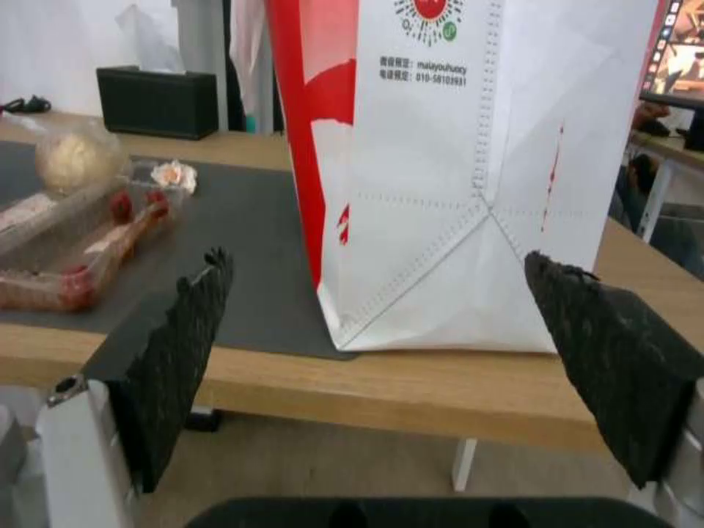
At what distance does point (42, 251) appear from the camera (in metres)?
0.35

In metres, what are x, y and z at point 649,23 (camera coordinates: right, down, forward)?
(0.190, -0.114, 0.227)

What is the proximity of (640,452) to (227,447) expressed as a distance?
1.27m

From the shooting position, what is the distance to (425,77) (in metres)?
0.23

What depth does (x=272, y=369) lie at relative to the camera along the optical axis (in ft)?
0.87

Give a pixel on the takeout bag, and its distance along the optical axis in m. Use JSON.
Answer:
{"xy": [470, 190], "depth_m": 0.247}

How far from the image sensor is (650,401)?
7.6 centimetres

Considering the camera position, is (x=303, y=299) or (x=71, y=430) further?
(x=303, y=299)

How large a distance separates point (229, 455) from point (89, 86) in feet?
2.88

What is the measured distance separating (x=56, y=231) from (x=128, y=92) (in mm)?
480

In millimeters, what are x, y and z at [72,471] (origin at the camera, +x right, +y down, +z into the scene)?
(-44, 25, 57)

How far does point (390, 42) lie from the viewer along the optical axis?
0.736 feet

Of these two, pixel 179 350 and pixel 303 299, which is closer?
pixel 179 350

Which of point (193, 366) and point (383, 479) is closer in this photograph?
point (193, 366)

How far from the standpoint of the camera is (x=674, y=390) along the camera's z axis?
0.07 m

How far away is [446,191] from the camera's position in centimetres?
24.7

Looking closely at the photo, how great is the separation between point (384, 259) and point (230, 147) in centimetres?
56.5

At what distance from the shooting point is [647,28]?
0.23 metres
